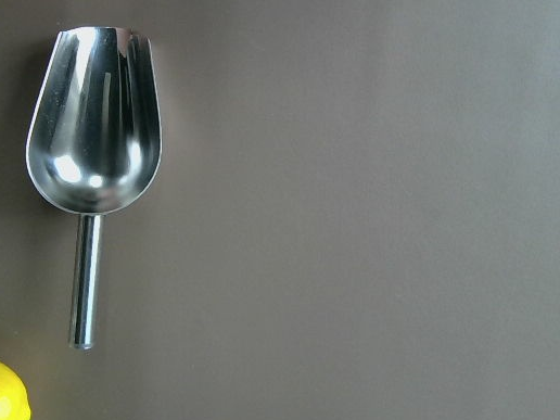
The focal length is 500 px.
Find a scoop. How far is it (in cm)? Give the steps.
Pixel: (96, 132)
Endpoints: (93, 27), (93, 334)
Apparent size = 334 - 27 = 307 px
Actual size ≈ 23.0 cm
Depth = focal length · actual size / apparent size = 500 · 23.0 / 307 = 37.5 cm
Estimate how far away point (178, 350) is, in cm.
41.1
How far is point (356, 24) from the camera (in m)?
0.40
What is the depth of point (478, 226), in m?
0.41
